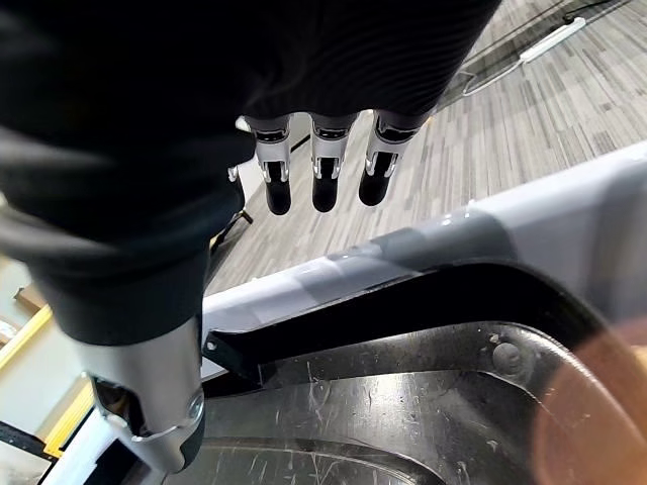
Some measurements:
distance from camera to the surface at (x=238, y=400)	177 mm
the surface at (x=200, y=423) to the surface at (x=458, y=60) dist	109 mm
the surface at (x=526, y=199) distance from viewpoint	107 mm
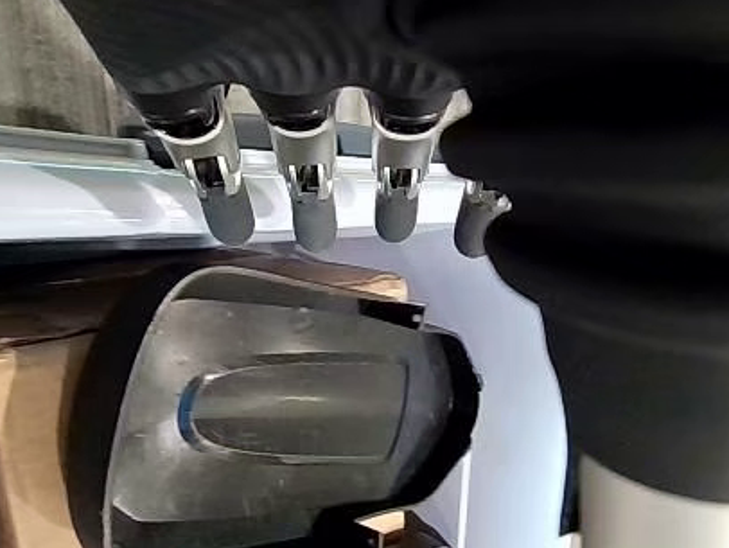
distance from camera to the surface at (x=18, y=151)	144 mm
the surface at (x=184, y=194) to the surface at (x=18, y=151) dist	44 mm
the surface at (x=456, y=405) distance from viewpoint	361 mm
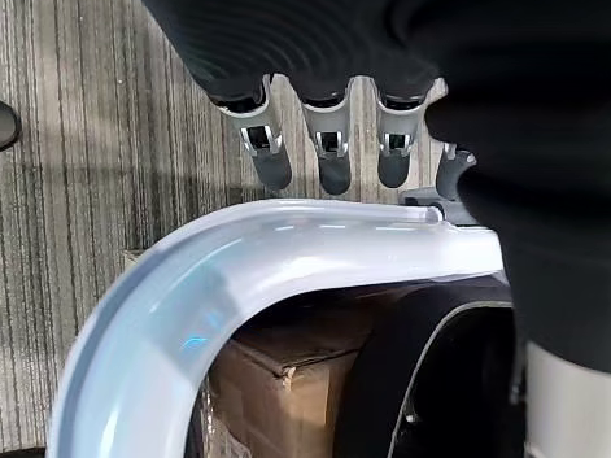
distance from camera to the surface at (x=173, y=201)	515 mm
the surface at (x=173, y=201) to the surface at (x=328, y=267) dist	428 mm
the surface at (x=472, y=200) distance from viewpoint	64 mm
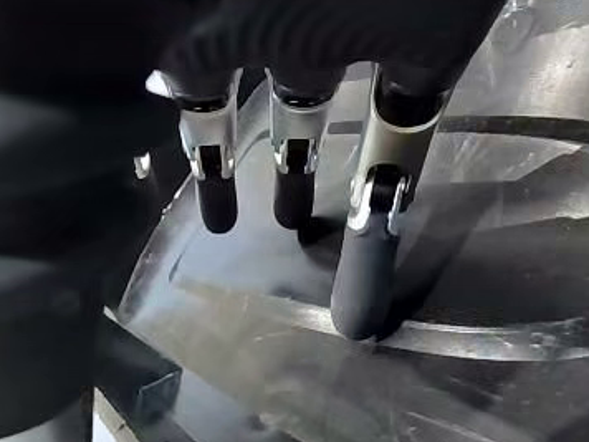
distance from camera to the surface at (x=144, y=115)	64 mm
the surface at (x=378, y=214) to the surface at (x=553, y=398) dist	55 mm
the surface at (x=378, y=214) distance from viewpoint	123 mm
